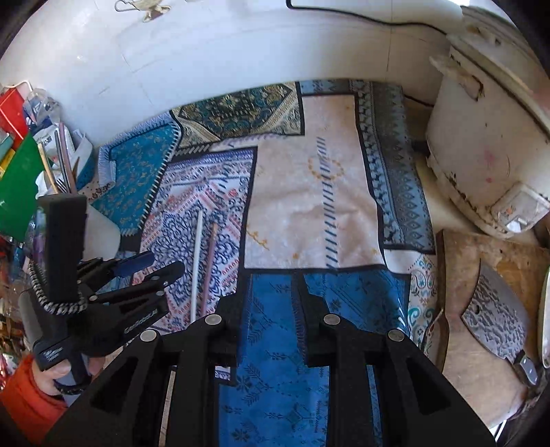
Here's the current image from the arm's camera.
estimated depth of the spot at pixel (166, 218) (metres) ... 0.297
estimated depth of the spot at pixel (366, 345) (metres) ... 0.065
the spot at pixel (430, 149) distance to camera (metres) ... 0.226
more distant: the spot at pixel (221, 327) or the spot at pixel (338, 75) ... spot at pixel (338, 75)
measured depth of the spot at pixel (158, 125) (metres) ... 0.366
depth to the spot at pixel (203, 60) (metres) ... 0.258
